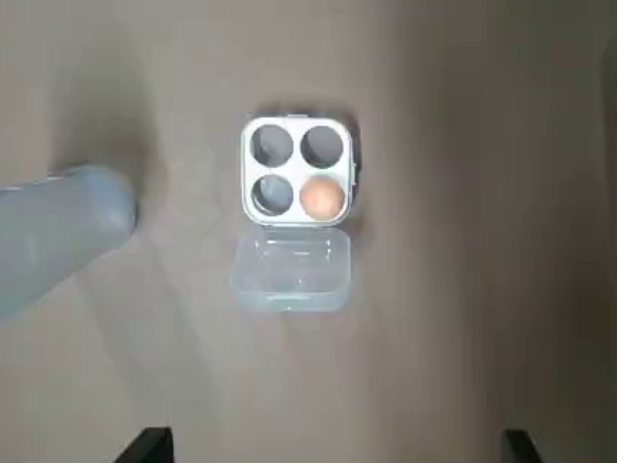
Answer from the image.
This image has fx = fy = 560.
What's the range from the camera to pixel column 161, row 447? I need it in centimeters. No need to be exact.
roughly 13 cm

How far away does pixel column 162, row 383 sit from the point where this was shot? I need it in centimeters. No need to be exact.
roughly 62 cm

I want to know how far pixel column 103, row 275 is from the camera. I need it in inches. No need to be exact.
roughly 23 in

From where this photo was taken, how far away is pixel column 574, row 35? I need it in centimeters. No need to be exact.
roughly 52 cm

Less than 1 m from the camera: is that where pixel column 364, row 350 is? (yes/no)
yes

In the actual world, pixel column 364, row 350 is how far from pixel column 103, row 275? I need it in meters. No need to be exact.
roughly 0.28 m

